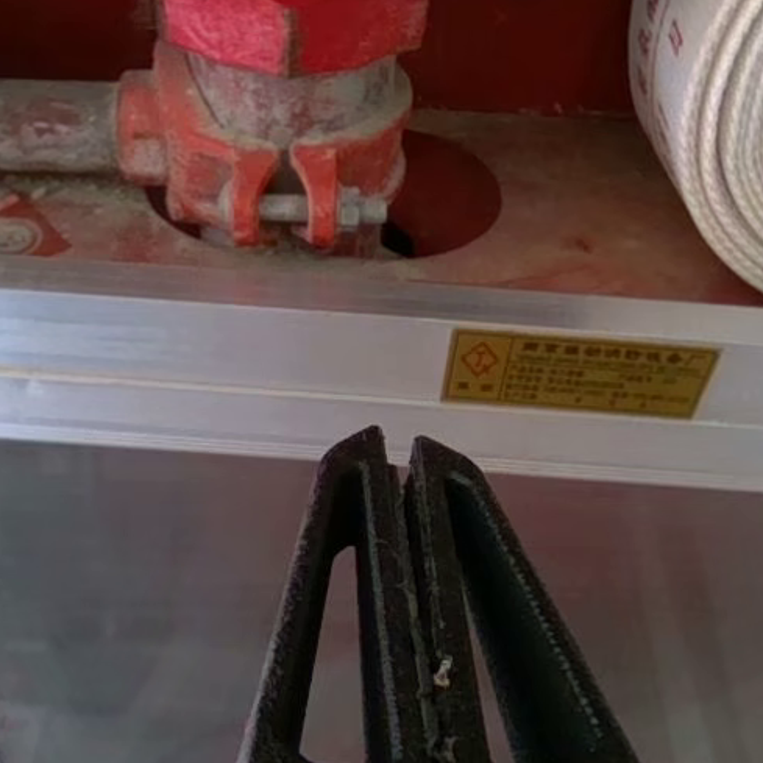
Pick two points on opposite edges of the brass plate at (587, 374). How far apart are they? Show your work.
Actual size ≈ 9.3 cm
Endpoints: (447, 364), (707, 384)
Size in the image = √((707 − 447)² + (384 − 364)²) = 261 px
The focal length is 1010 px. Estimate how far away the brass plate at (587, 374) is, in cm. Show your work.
Depth = focal length × actual size ÷ size in the image = 1010 × 9.3 ÷ 261 = 36.0 cm
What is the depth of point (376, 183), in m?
0.378
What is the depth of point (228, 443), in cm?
40.3
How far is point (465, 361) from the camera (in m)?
0.362
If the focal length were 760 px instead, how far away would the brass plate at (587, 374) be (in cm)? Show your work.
Depth = focal length × actual size ÷ size in the image = 760 × 9.3 ÷ 261 = 27.1 cm
